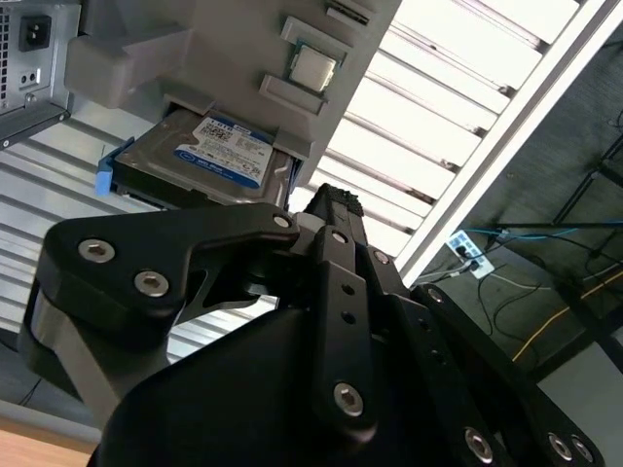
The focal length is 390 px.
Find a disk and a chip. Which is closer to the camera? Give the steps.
Disk: at (210, 156), depth ≈ 26.5 cm
Chip: at (314, 66), depth ≈ 31.3 cm
Comparison: 26.5 < 31.3
Closer: disk
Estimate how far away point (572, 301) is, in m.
1.32
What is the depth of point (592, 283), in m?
1.42
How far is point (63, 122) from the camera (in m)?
0.36
